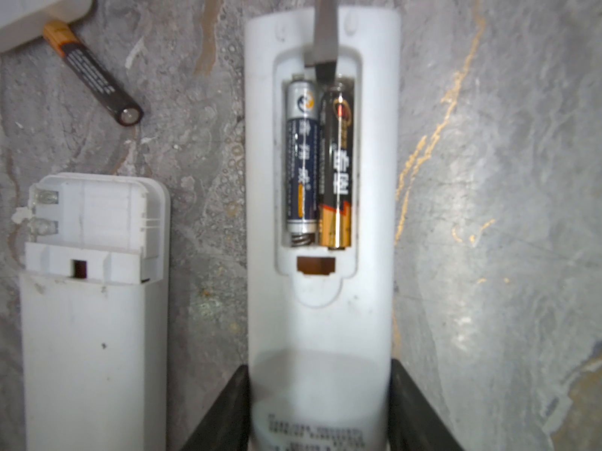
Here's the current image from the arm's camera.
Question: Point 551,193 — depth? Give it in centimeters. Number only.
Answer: 8.1

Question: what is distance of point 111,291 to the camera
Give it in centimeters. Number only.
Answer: 9.2

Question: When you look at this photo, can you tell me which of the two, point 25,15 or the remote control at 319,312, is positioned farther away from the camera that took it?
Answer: point 25,15

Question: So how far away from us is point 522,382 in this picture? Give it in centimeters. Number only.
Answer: 8.4

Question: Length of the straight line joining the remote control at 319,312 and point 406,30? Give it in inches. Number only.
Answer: 3.7

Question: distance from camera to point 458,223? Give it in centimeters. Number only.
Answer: 8.7

